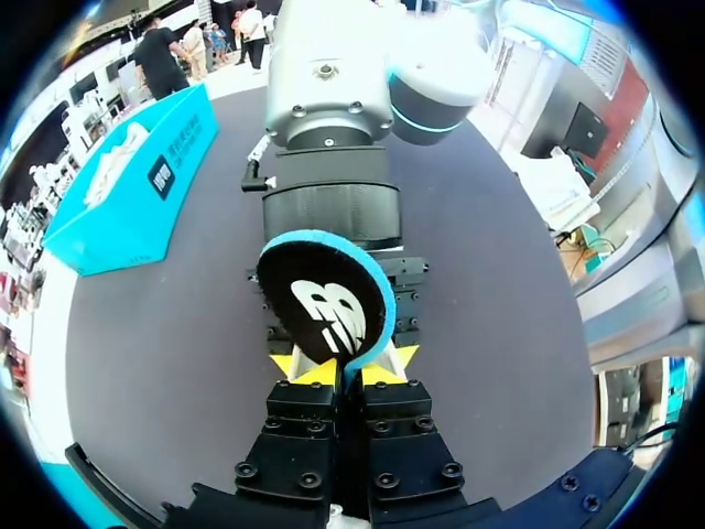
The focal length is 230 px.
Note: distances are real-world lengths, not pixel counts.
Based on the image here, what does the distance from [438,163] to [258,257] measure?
33.5 cm

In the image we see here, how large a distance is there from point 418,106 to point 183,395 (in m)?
0.392

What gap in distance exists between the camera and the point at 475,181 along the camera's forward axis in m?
0.350

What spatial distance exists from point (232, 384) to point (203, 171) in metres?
0.367

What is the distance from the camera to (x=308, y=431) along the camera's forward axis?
64 mm

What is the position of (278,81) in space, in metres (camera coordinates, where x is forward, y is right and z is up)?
(0.112, -0.048, 0.127)

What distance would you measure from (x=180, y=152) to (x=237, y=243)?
0.217 metres

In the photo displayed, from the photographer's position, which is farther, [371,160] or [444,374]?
[444,374]

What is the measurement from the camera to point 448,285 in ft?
0.847

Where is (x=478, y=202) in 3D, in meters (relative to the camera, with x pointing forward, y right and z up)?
(0.326, 0.208, 0.110)

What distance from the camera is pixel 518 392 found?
0.198 metres

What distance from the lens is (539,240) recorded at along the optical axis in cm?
30.2

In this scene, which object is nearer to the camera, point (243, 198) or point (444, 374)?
point (444, 374)

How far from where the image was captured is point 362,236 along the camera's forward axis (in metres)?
0.088

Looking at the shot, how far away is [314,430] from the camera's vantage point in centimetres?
6.4

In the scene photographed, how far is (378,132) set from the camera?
14.7 cm

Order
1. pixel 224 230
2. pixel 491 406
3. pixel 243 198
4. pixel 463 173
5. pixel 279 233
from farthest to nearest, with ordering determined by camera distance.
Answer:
pixel 463 173
pixel 243 198
pixel 224 230
pixel 491 406
pixel 279 233

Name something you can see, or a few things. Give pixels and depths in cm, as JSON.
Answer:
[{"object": "insole", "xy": [326, 309], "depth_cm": 10.3}]
